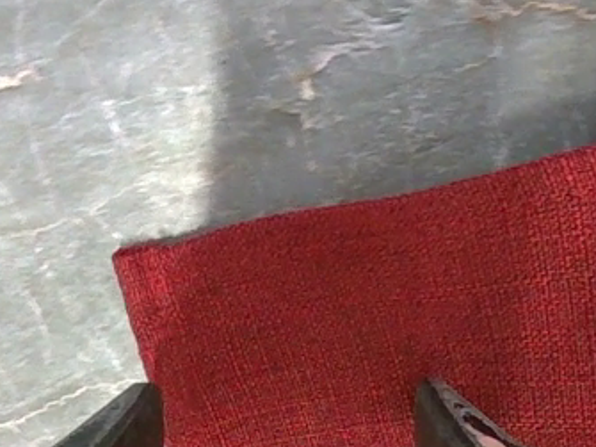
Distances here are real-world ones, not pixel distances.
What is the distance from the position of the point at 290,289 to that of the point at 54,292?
0.05 m

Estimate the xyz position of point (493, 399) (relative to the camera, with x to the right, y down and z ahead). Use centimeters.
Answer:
(3.6, 3.3, 14.0)

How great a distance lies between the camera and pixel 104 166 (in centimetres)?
14.5

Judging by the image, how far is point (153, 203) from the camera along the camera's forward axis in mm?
146

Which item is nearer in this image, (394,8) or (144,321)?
(394,8)

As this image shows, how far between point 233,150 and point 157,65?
20 mm

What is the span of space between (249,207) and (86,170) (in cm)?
3.2

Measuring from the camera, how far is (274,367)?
0.15 meters

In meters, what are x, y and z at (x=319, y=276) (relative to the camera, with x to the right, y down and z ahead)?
(0.004, 0.010, 0.143)

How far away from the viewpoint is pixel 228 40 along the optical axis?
13.6cm

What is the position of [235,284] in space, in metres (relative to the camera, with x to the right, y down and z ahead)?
(-0.012, 0.012, 0.146)

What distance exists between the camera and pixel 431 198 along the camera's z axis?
136mm

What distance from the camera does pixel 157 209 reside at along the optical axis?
146 mm

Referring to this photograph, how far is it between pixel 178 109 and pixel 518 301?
0.07 m

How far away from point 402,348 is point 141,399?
0.161ft

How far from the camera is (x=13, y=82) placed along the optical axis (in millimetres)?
143

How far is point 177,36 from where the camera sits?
0.14 metres

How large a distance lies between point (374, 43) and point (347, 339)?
0.05m

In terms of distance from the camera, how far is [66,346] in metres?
0.16
